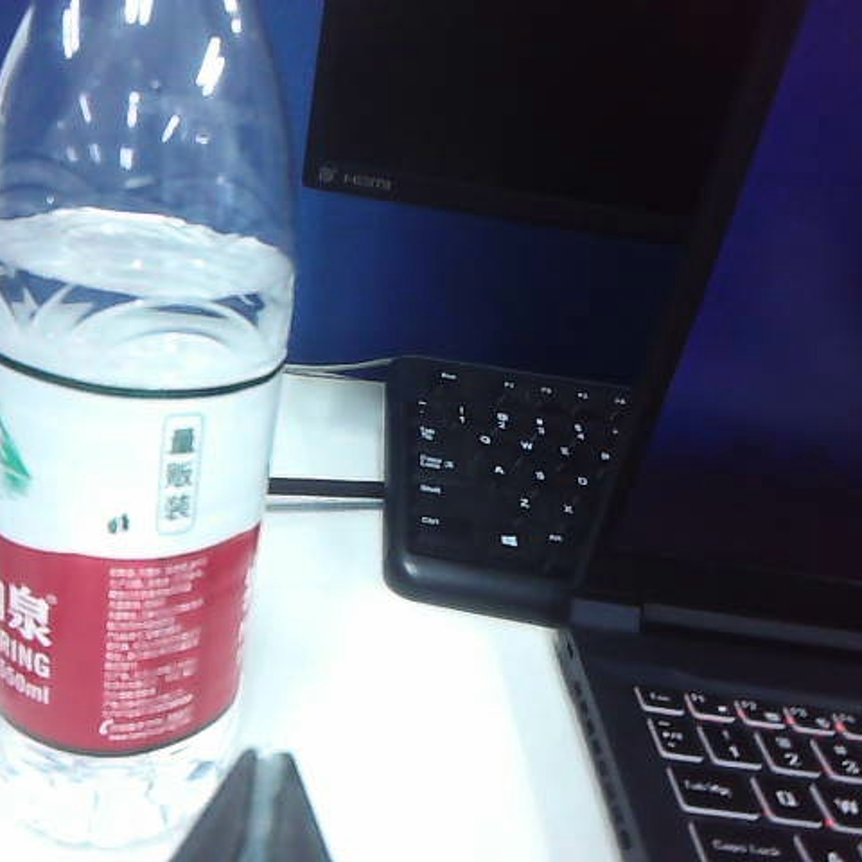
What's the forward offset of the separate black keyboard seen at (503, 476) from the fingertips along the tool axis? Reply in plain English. Depth-wise, along the approach, the separate black keyboard seen at (503, 476) lies in front of the fingers by 0.236 metres.
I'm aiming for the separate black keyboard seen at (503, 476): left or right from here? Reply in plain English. The lateral correction needed for the separate black keyboard seen at (503, 476) is to the right.
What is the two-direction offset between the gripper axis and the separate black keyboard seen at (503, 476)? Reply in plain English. The in-plane displacement from the gripper axis to the separate black keyboard seen at (503, 476) amounts to 0.076 metres right and 0.108 metres down.
